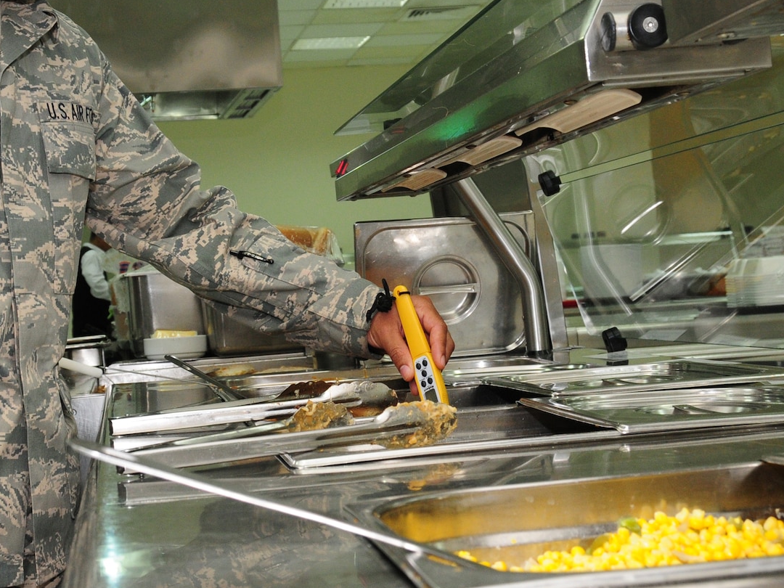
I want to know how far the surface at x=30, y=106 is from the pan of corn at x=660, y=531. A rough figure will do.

0.8 metres

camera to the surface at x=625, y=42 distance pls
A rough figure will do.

1.1 metres

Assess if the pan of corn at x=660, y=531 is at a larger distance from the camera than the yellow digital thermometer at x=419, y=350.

No

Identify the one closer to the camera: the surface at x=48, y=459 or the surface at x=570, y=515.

The surface at x=570, y=515

